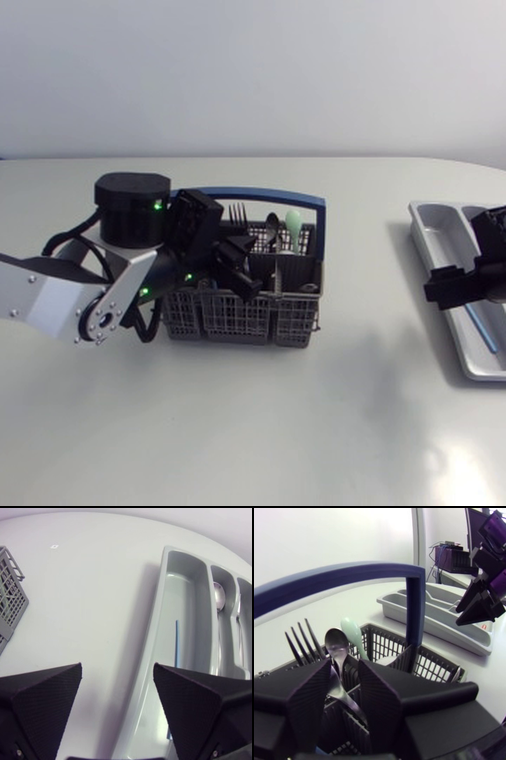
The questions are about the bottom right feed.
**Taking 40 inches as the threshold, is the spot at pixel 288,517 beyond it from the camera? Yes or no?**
No.

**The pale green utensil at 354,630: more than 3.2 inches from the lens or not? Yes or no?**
Yes.

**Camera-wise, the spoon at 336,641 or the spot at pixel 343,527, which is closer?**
spoon at 336,641

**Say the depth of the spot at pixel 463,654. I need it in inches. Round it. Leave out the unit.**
14

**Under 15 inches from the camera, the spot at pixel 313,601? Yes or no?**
No.

